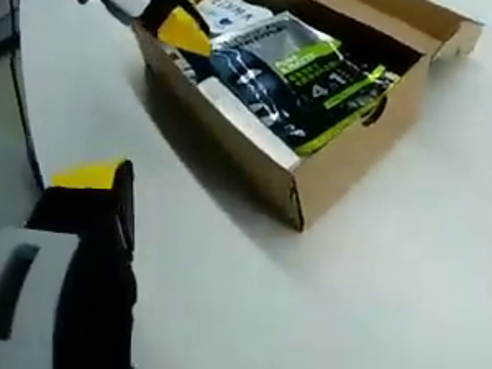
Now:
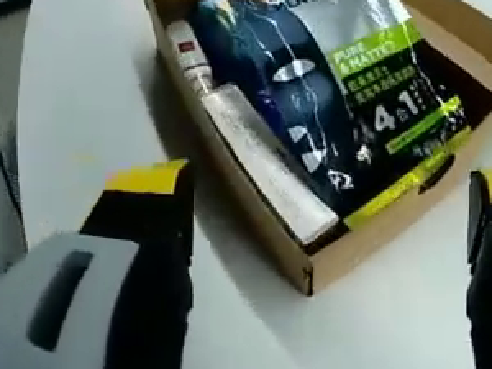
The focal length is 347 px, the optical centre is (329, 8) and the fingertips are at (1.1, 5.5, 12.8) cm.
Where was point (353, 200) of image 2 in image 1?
[303, 139]
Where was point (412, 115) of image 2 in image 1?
[342, 85]
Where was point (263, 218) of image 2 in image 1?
[253, 161]
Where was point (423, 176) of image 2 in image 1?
[363, 116]
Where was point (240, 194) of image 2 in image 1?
[230, 146]
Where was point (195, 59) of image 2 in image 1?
[183, 65]
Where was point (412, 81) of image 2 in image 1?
[339, 67]
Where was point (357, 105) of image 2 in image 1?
[297, 87]
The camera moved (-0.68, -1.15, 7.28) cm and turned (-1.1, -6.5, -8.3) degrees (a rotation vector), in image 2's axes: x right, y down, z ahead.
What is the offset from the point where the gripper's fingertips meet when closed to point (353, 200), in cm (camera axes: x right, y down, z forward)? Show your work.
Match in image 1: (303, 139)
Lens distortion: too large to triangulate
Estimated depth: about 16.0 cm
Right of the camera: about 1.3 cm
Down from the camera: about 10.0 cm
Offset = (right, down, depth) - fingertips = (1.3, 10.0, 16.0) - (1.1, 5.5, 12.8) = (0.2, 4.5, 3.2) cm
Between the fingers? no
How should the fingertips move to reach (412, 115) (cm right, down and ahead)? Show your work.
Match in image 1: (342, 85)
Lens distortion: too large to triangulate
Estimated depth: about 19.8 cm
Right of the camera: about 5.0 cm
Down from the camera: about 6.5 cm
Offset = (right, down, depth) - fingertips = (5.0, 6.5, 19.8) - (1.1, 5.5, 12.8) = (3.9, 1.0, 7.0) cm
Between the fingers? no
